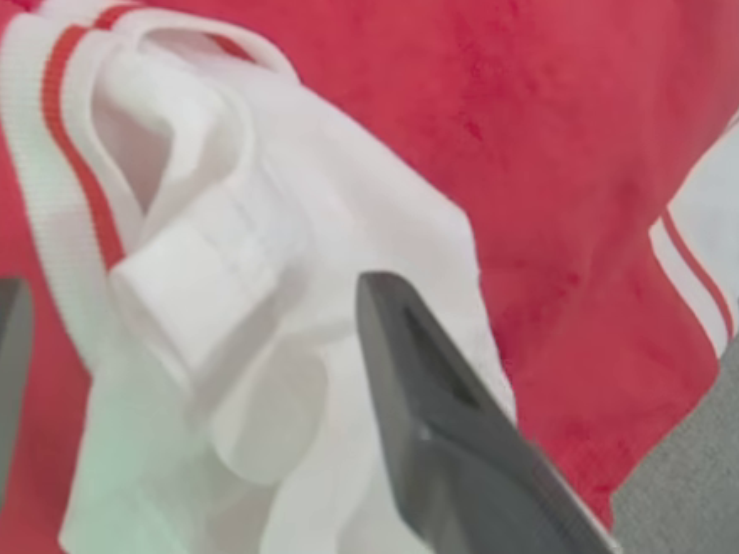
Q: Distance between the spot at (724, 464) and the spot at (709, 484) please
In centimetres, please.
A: 0.8 centimetres
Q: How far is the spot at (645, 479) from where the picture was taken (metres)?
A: 0.256 metres
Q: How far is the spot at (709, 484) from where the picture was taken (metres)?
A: 0.270 metres
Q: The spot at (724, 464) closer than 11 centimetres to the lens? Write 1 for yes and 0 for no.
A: 0
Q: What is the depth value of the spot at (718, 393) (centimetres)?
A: 26.7 centimetres
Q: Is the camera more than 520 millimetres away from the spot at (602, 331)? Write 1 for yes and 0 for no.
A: 0
